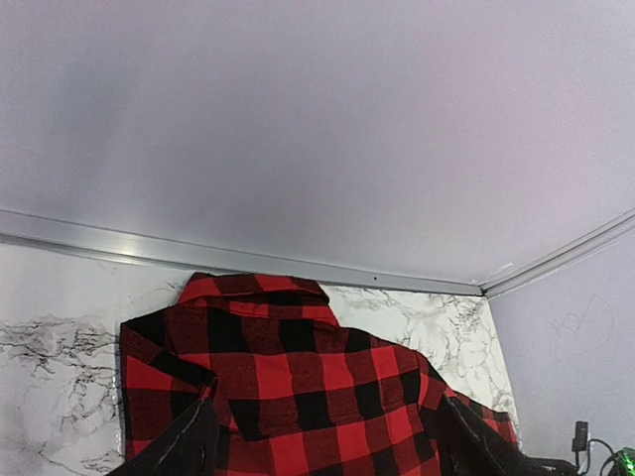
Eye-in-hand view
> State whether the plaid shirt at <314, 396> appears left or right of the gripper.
My answer: left.
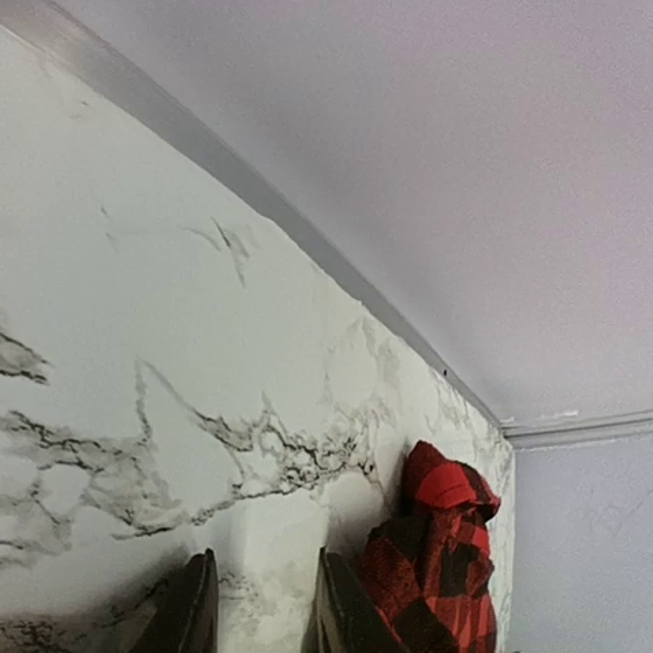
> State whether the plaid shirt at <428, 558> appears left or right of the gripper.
My answer: right.
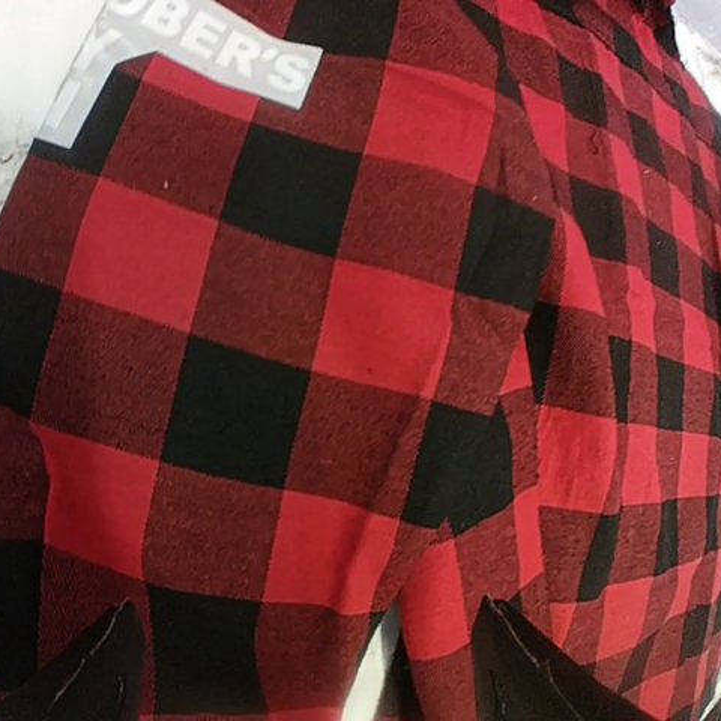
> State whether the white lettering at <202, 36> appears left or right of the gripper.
My answer: left.
